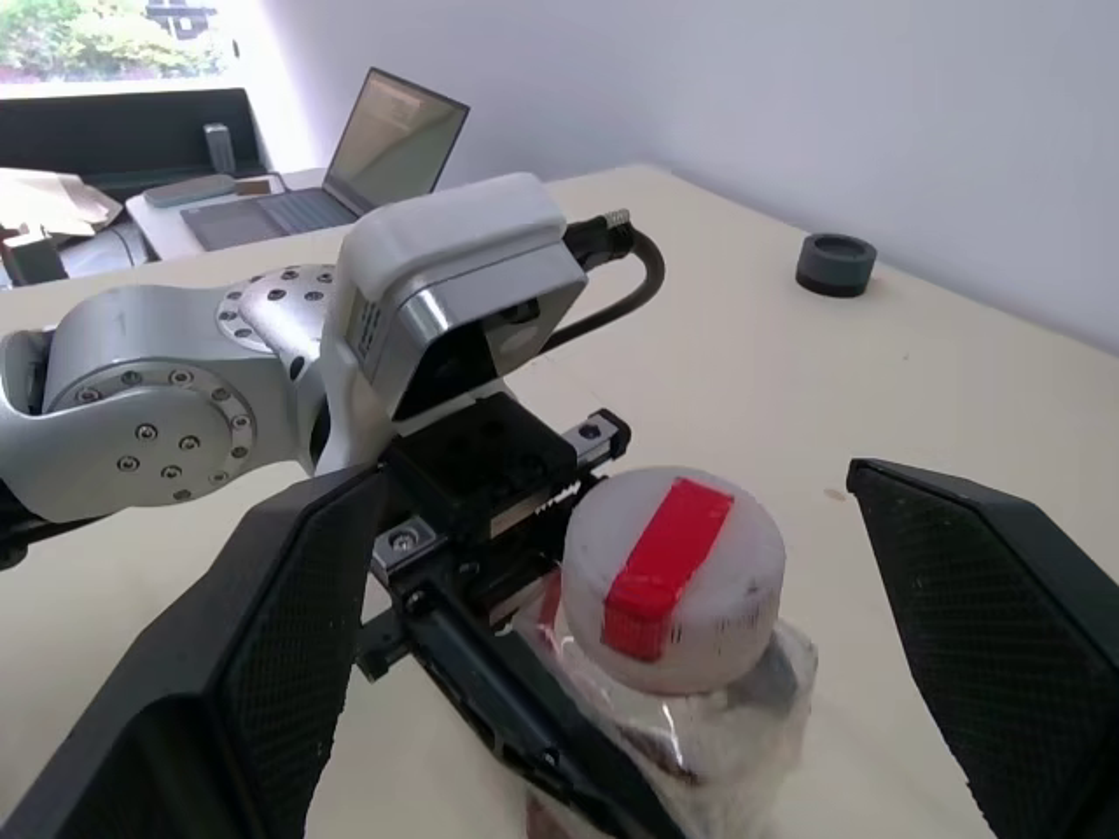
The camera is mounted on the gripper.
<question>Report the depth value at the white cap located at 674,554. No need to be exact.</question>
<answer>Approximately 11 centimetres</answer>
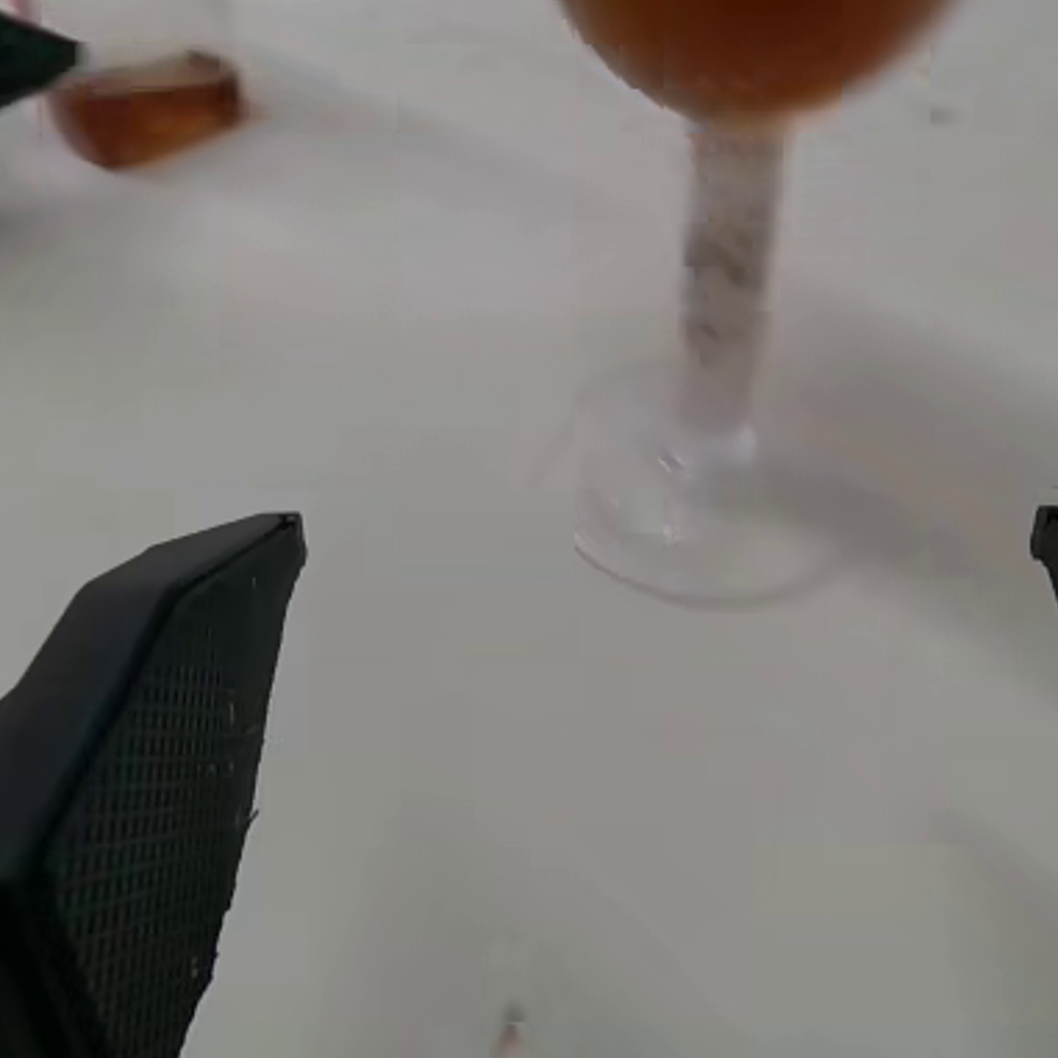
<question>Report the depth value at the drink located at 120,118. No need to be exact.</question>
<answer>Approximately 34 centimetres</answer>
